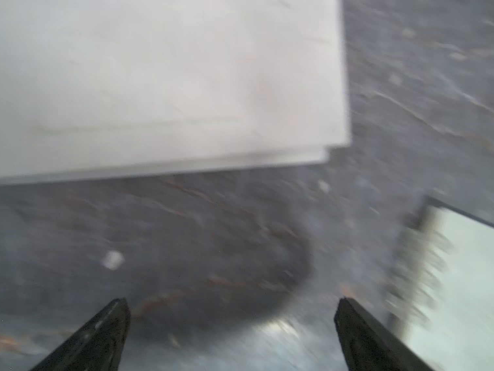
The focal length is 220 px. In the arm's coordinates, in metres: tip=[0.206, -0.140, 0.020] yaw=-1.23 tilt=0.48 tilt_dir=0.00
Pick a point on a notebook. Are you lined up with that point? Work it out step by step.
Notebook: at (463, 293)
Where the gripper would land: (224, 303)
Offset right in the image ≈ 0.137 m
Offset up in the image ≈ -0.005 m (measured in the arm's xy plane; from this camera angle, the point appears above the landing spot)
Image right, in the arm's axes = (cos(yaw), sin(yaw)) = (cos(-1.23), sin(-1.23)) = (0.334, -0.942)
Image up, in the arm's axes = (-sin(yaw), cos(yaw)) = (0.942, 0.334)
Move = offset right × image right + offset up × image up = 0.137 × (0.334, -0.942) + (-0.005) × (0.942, 0.334) = (0.041, -0.131) m
New position = tip + move = (0.206, -0.140) + (0.041, -0.131) = (0.247, -0.271) m
Distance to move = √(0.041² + (-0.131)²) = 0.137 m
Lined up (within 0.02 m)? 0.137 ≥ 0.02, so no
